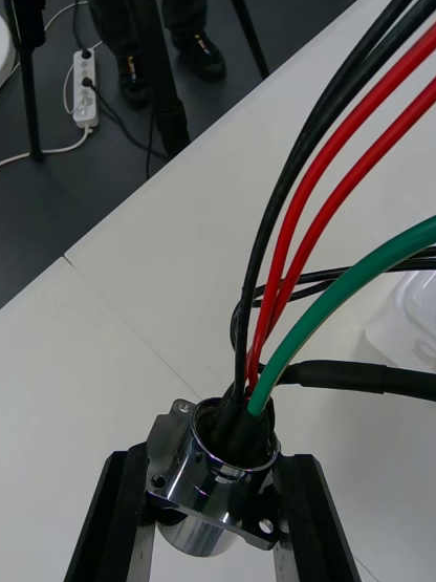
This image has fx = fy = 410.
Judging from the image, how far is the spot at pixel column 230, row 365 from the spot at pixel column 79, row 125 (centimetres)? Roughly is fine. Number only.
116
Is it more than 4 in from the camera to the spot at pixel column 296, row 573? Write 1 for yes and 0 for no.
0
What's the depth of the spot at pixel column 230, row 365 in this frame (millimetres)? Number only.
359
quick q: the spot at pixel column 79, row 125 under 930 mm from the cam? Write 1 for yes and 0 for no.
0
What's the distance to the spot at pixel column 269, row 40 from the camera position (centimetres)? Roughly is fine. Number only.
132
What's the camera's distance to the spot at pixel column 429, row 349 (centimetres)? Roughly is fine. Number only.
27
